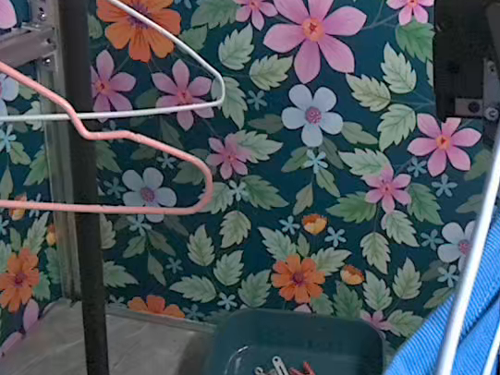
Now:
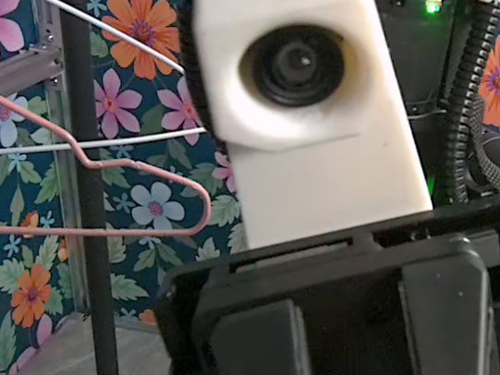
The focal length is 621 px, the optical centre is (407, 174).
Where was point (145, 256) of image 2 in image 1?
[135, 242]
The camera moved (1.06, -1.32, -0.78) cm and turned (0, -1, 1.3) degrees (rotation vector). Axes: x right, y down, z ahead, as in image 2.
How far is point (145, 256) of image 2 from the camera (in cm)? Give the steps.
Same point in image 1: (135, 242)
Lens distortion: small, but non-square pixels can throw off triangulation
Estimated depth ~ 109.4 cm
